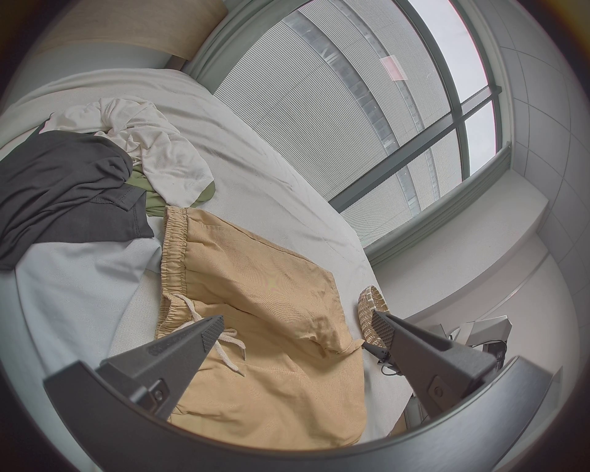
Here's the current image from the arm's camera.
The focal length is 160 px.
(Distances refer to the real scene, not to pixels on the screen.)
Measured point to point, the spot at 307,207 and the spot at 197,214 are 57 centimetres apart.
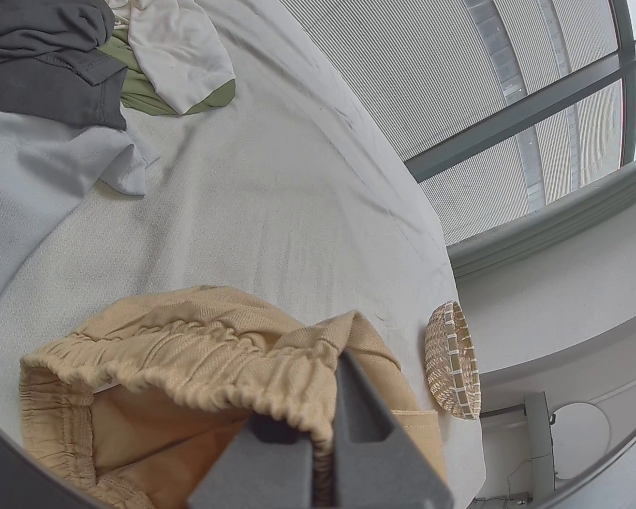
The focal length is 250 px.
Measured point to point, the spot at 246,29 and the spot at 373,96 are 89 centimetres apart.
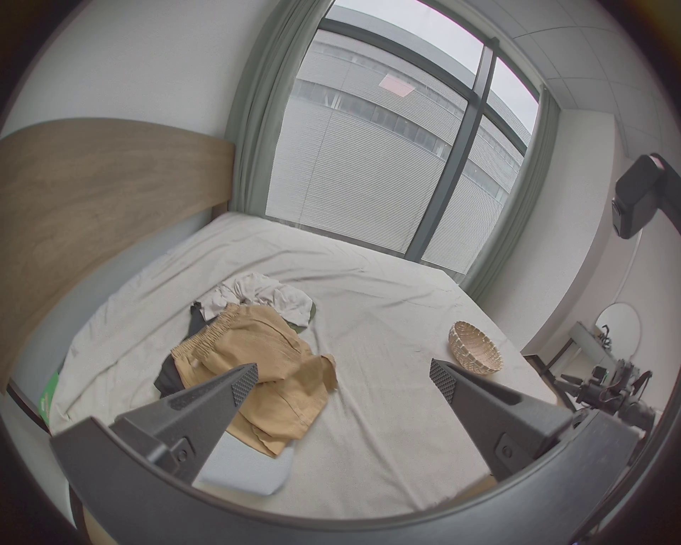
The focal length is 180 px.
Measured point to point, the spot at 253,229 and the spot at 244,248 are 29 centimetres apart.
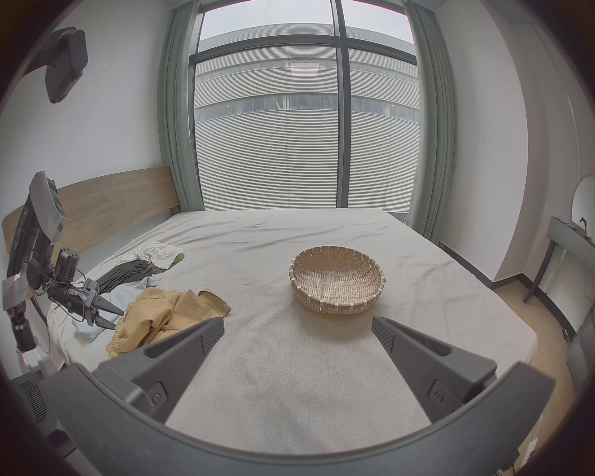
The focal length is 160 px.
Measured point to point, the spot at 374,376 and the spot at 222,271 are 57 centimetres apart.
